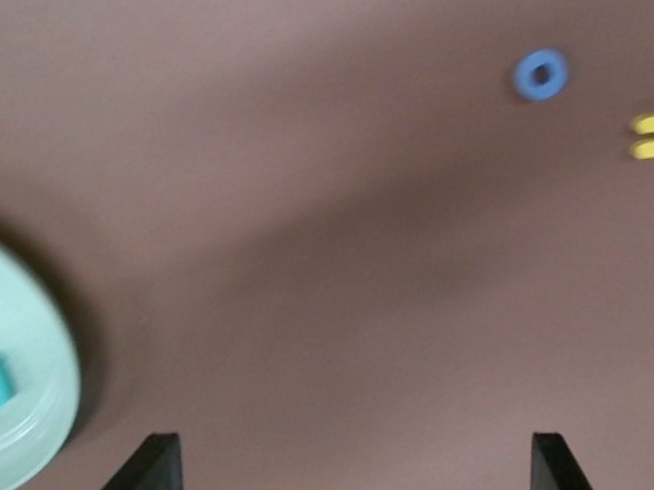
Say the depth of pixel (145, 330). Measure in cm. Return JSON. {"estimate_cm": 35.3}
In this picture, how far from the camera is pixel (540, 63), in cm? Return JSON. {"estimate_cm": 28.7}
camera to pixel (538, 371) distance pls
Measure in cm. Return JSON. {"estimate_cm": 37.3}
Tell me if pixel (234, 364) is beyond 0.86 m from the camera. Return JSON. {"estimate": false}
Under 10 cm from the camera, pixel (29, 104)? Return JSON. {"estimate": false}
